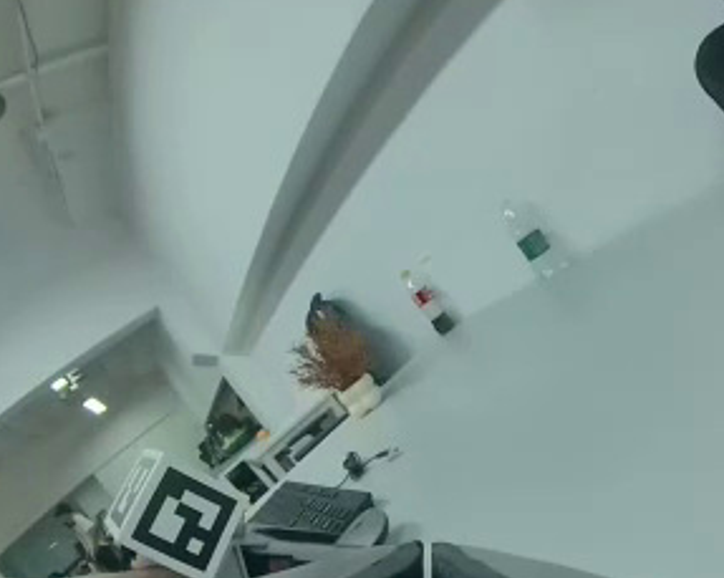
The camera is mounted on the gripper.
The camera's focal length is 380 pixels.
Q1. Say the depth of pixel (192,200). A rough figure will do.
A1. 194 centimeters

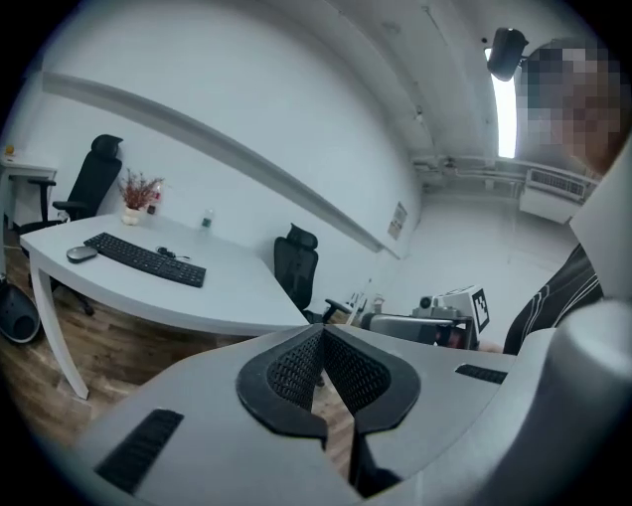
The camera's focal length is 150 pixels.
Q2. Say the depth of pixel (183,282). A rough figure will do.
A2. 38 centimeters

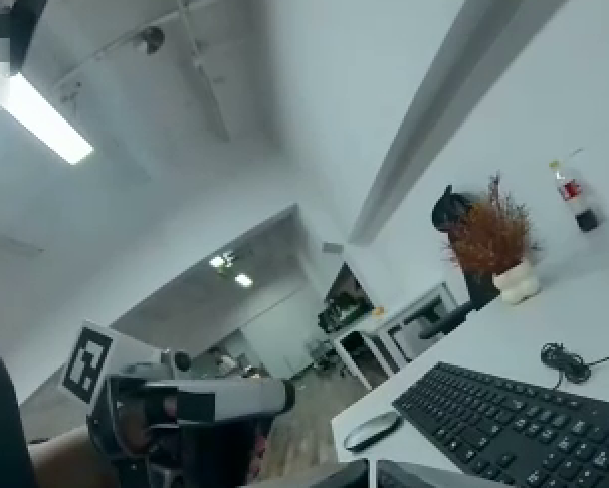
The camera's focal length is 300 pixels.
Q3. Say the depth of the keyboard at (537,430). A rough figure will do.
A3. 18 centimeters

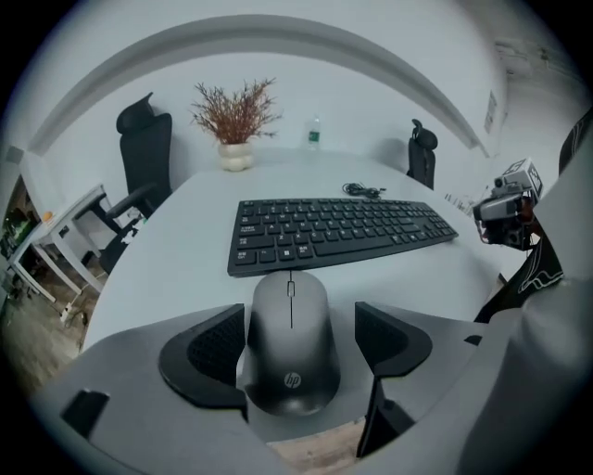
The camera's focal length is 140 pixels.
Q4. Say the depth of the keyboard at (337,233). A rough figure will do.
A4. 17 centimeters

